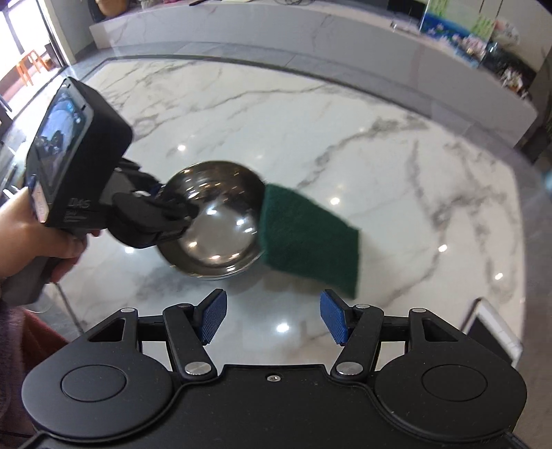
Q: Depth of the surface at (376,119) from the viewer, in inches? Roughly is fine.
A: 16 inches.
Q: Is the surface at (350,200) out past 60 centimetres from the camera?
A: Nope.
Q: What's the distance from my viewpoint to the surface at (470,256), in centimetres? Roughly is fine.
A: 30 centimetres.
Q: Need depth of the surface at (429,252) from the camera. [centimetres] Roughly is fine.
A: 31 centimetres.
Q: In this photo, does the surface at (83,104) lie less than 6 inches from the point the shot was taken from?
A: Yep.
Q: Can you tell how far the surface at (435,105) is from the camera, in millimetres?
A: 1092 millimetres.
